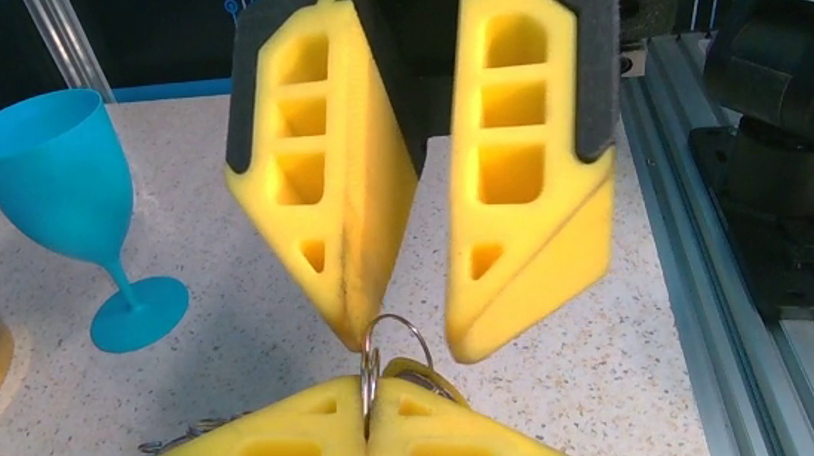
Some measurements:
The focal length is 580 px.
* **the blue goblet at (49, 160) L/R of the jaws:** left
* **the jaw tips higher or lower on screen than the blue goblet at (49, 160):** lower
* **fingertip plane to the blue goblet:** 22 cm
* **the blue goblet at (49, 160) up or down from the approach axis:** down
